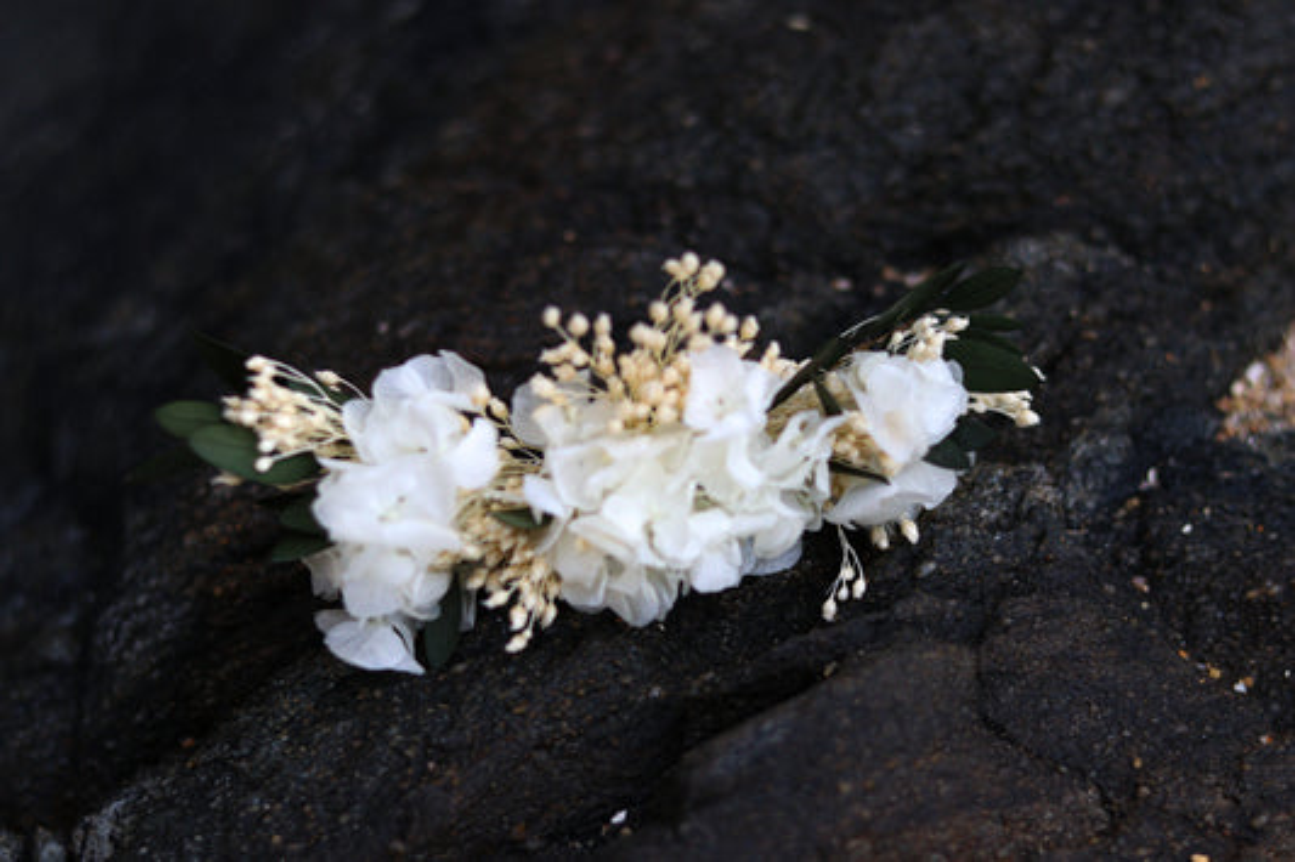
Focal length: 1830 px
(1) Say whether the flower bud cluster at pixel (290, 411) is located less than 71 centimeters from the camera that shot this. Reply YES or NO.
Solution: YES
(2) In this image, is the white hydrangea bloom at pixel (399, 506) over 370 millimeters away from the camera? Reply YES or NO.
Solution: NO
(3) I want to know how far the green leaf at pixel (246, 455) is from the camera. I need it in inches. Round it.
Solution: 12 inches
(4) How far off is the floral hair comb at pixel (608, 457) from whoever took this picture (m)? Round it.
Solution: 0.30 meters
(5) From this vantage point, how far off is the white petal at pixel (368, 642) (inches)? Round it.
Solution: 12 inches
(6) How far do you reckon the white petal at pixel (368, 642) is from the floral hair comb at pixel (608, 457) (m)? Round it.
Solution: 0.05 meters
